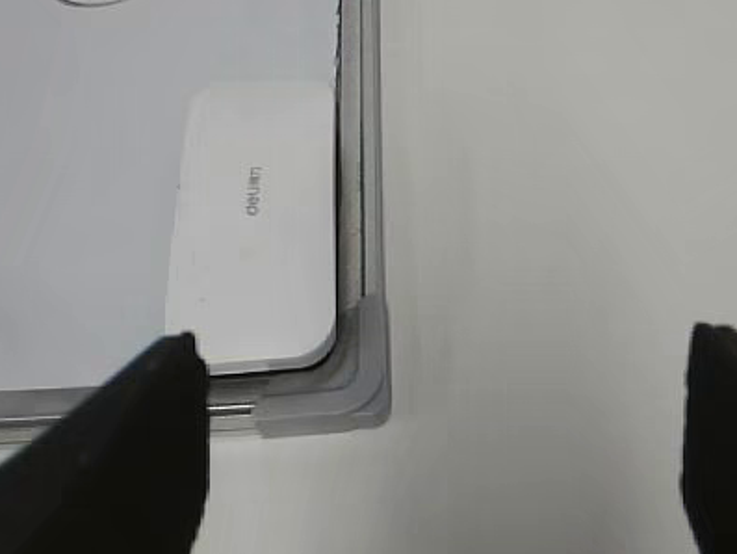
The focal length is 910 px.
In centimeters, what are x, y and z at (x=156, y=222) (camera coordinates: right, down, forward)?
(-8.8, -2.3, 39.1)

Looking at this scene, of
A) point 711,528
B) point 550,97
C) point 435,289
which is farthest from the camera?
point 550,97

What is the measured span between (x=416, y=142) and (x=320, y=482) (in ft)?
0.52

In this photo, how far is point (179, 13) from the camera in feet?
1.48

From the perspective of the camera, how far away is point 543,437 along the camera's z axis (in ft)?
1.10

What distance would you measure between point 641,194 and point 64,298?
0.24 meters

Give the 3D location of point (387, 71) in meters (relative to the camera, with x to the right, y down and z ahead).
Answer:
(0.009, -0.098, 0.432)

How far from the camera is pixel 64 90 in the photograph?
1.418 ft

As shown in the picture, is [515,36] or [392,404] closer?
[392,404]

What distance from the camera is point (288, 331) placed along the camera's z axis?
0.33 metres

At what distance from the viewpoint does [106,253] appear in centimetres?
38.5

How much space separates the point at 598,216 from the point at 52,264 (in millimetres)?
226

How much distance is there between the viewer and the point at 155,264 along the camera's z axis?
380 millimetres

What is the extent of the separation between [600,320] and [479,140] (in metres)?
0.10

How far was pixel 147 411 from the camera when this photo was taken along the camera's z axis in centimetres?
10.0

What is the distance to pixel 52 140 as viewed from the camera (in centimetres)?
41.8

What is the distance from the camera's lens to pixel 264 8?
44.9 centimetres

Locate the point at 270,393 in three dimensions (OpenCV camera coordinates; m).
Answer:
(-0.035, 0.042, 0.340)

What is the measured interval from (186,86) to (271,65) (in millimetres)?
40

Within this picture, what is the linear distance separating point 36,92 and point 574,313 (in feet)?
0.87

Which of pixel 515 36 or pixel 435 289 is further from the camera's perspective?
pixel 515 36

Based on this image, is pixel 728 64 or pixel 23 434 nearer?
pixel 23 434

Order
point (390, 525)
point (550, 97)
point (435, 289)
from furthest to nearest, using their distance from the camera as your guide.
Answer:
1. point (550, 97)
2. point (435, 289)
3. point (390, 525)
